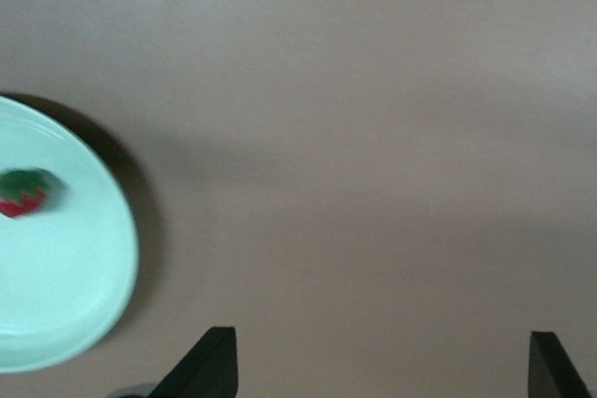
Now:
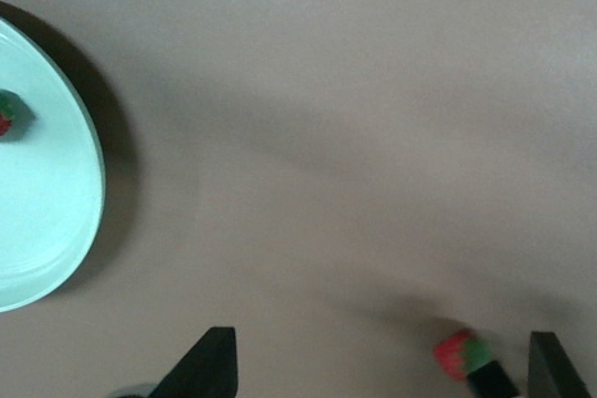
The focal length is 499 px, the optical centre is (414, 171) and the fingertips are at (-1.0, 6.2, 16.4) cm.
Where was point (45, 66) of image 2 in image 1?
[70, 141]
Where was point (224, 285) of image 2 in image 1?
[249, 308]
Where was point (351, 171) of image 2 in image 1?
[349, 187]
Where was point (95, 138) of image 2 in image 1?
[122, 196]
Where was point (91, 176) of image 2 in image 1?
[122, 230]
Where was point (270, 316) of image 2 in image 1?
[292, 328]
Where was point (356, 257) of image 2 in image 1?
[364, 263]
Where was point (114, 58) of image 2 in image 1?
[127, 125]
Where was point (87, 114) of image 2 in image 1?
[113, 177]
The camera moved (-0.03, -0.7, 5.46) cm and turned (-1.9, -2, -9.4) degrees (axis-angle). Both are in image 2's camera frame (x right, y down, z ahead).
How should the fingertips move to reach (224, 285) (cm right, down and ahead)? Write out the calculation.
In image 1: (249, 308)
Lens distortion: small
Corrected for the turn = (249, 308) rotated by (1.9, 2, 9.4) degrees = (251, 262)
Parallax in x = 251 - 224 = 27 px
Pixels from centre = 251 - 414 = -163 px
Depth = (focal length * move right - pixels from centre * move ahead) / parallax = (499 * (-0.03) - (-163) * 5.46) / 27 = (-14.97 - (-889.98)) / 27 = 875.01 / 27 = 32.4 cm
Right of the camera ≈ -12.5 cm
Down from the camera ≈ 7.5 cm
Offset = (right, down, depth) - fingertips = (-12.5, 7.5, 32.4) - (-1.0, 6.2, 16.4) = (-11.5, 1.3, 16.0) cm
Is that point where the fingertips would close? no
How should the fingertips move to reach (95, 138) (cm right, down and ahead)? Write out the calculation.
In image 1: (122, 196)
Lens distortion: small
Corrected for the turn = (122, 196) rotated by (1.9, 2, 9.4) degrees = (146, 133)
Parallax in x = 146 - 95 = 51 px
Pixels from centre = 146 - 414 = -268 px
Depth = (focal length * move right - pixels from centre * move ahead) / parallax = (499 * (-0.03) - (-268) * 5.46) / 51 = (-14.97 - (-1463.28)) / 51 = 1448.31 / 51 = 28.4 cm
Right of the camera ≈ -18.3 cm
Down from the camera ≈ -1.9 cm
Offset = (right, down, depth) - fingertips = (-18.3, -1.9, 28.4) - (-1.0, 6.2, 16.4) = (-17.3, -8.1, 12.0) cm
Is that point where the fingertips would close? no
